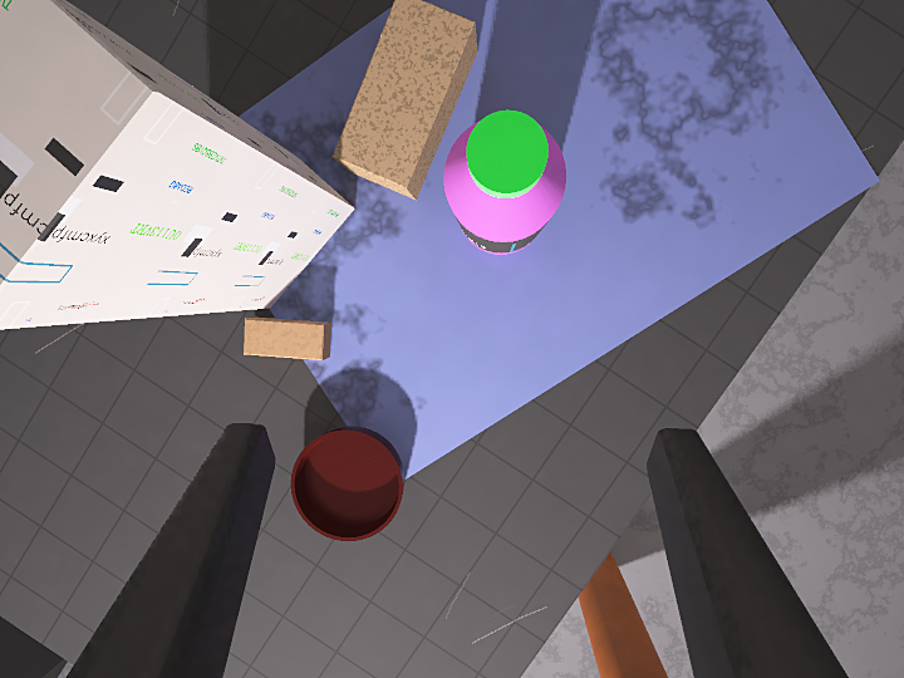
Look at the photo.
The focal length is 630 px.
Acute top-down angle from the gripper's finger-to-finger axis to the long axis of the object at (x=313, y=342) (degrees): 3
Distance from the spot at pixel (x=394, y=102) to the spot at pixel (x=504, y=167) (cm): 15
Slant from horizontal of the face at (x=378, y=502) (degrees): 0
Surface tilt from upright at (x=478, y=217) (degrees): 23
